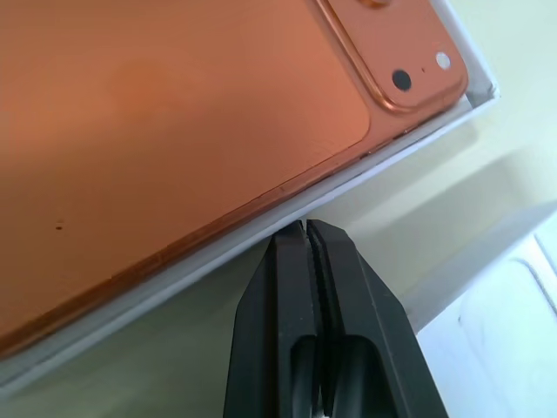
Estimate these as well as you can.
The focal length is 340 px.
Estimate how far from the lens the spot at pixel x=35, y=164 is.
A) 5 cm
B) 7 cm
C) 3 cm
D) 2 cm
B) 7 cm
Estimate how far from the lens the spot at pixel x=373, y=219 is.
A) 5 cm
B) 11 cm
B) 11 cm
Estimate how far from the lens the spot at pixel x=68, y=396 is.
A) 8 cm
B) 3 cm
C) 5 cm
A) 8 cm
